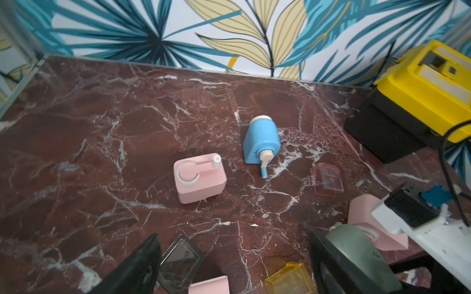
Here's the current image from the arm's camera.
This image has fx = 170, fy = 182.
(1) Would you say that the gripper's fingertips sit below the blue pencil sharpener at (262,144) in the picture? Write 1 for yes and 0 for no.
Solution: 1
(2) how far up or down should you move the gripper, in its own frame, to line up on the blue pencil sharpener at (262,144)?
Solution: down 4.5 cm
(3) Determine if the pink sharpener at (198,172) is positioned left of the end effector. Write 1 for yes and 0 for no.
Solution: 1
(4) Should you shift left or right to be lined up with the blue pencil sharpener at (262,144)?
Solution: right
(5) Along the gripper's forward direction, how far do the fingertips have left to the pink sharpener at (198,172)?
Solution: 14.6 cm
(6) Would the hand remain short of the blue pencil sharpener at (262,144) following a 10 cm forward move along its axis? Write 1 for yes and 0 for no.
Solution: 1
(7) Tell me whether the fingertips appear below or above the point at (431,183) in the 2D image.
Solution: below
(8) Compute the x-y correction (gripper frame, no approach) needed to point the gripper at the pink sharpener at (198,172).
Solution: left 5.6 cm; down 6.0 cm
